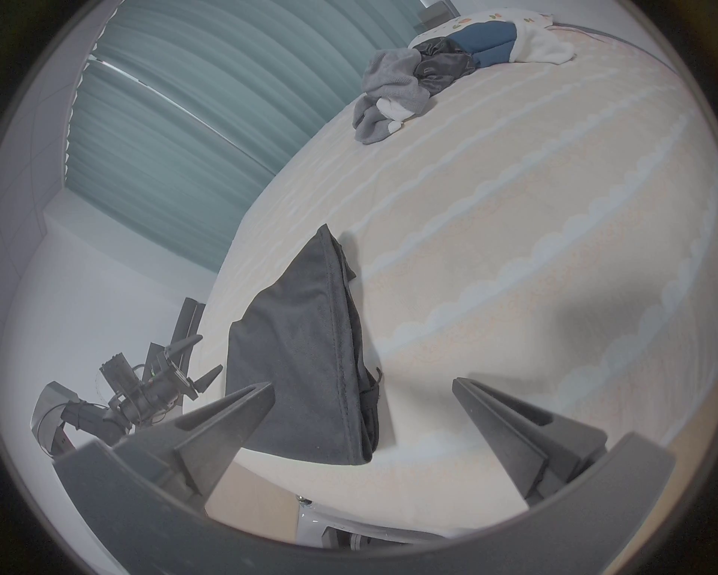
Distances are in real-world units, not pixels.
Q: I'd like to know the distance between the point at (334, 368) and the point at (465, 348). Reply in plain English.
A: Around 100 mm.
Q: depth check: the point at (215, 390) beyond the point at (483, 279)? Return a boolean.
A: true
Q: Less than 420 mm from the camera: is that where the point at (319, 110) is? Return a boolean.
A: false
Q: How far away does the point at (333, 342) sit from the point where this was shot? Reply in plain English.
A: About 162 mm.
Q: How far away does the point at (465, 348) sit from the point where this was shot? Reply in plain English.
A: Roughly 106 mm.
